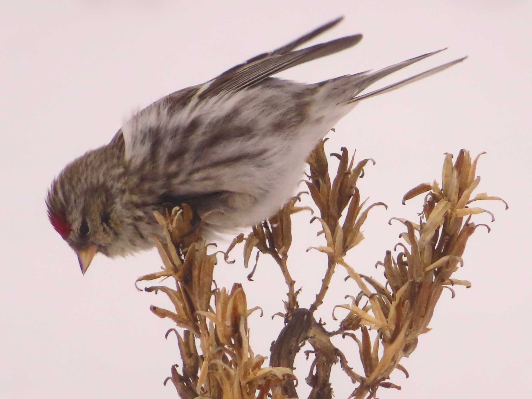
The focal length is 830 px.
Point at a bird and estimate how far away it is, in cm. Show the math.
Position in the image: (211, 151)
Endpoints: (54, 227), (444, 49)
Size in pixels = √((444 − 54)² + (227 − 49)²) = 429 px
Actual size ≈ 12.0 cm
Depth = focal length × actual size / size in pixels = 830 × 12.0 / 429 = 23.2 cm
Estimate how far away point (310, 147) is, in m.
0.233
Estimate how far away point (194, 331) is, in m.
0.195
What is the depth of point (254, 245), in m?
0.224
